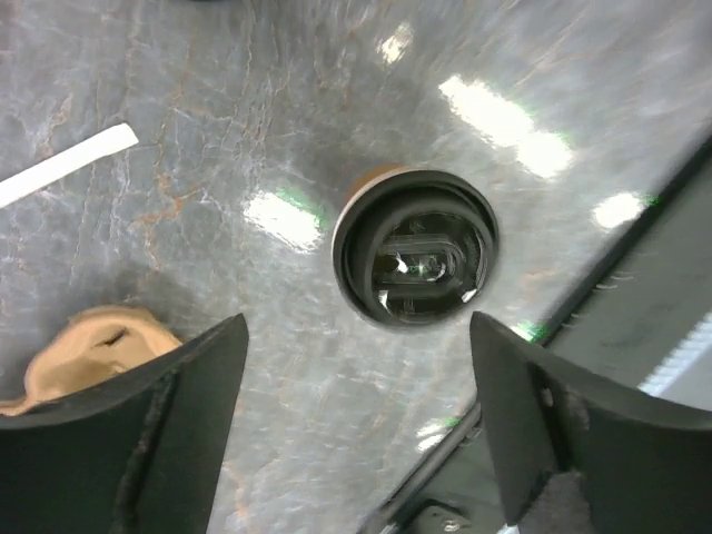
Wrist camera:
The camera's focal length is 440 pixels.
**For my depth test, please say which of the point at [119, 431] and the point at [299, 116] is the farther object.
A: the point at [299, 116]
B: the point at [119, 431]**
A

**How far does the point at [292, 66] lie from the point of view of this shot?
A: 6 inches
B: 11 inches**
B

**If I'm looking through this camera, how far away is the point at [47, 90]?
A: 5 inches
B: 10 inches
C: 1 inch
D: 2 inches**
B

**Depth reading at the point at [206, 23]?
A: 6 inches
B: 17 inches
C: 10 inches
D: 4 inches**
C

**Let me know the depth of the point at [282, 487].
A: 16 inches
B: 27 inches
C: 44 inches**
A

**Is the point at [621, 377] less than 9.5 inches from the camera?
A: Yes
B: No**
B

